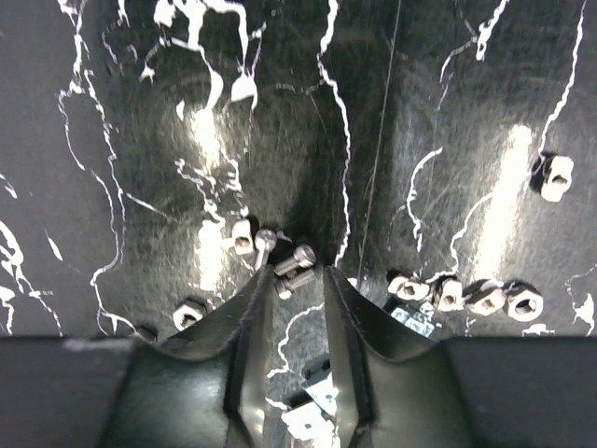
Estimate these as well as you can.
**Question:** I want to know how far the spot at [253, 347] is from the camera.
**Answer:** Approximately 8.7 cm.

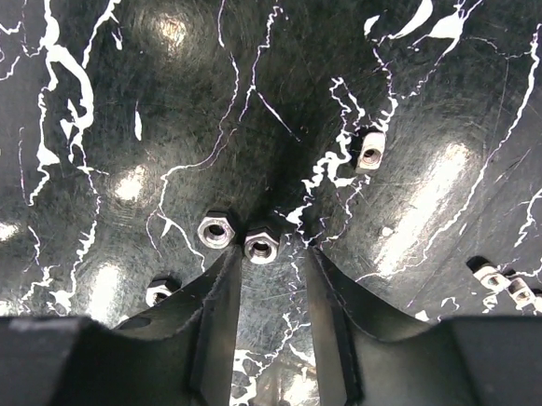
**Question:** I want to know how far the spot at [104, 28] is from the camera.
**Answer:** Approximately 11.8 cm.

